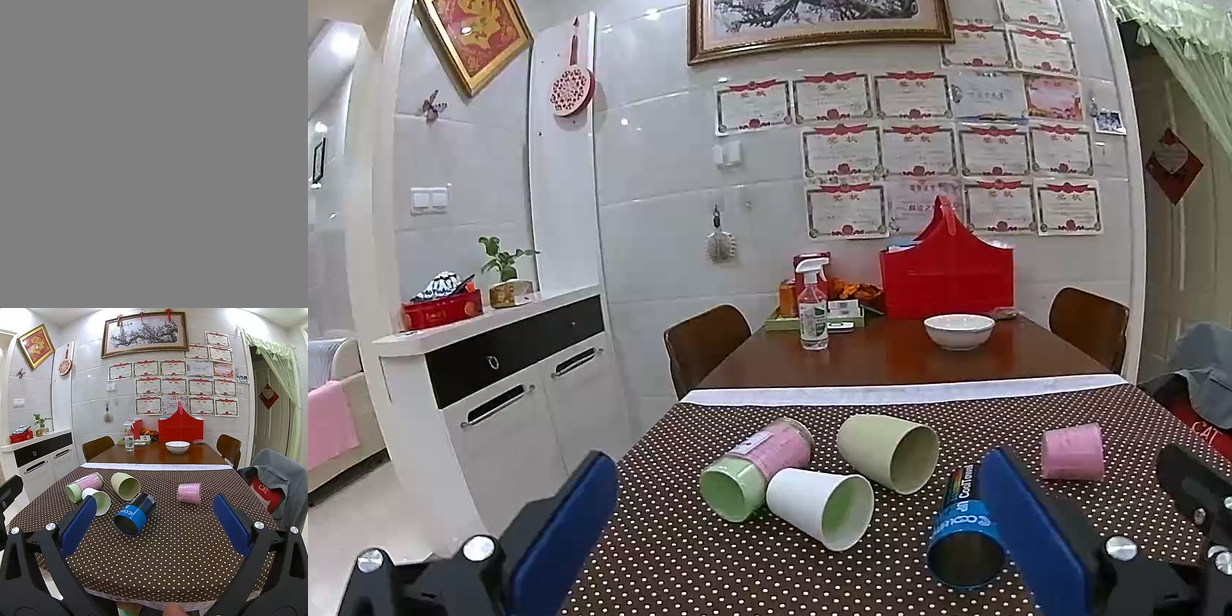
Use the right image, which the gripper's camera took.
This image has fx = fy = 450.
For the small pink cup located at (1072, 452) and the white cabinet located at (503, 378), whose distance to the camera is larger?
white cabinet
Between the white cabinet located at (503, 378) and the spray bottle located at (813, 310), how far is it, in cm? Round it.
93
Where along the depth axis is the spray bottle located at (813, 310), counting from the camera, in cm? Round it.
106
